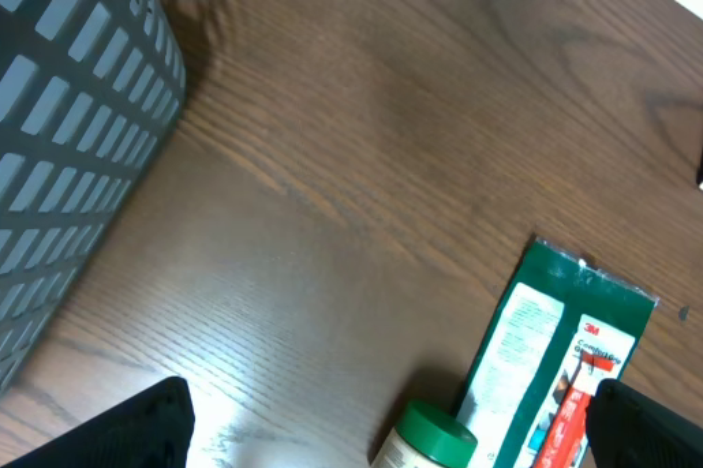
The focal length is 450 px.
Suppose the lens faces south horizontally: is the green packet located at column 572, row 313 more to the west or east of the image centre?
West.
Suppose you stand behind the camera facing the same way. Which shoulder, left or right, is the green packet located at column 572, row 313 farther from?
Left.
